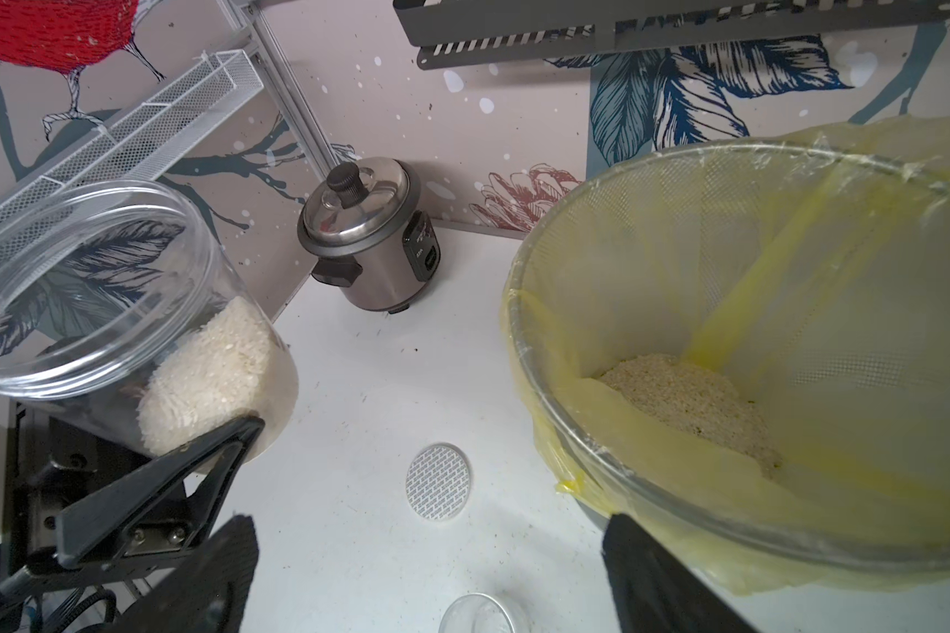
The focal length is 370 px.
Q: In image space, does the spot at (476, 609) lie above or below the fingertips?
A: below
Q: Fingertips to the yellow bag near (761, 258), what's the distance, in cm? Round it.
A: about 36 cm
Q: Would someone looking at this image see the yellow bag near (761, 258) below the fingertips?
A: no
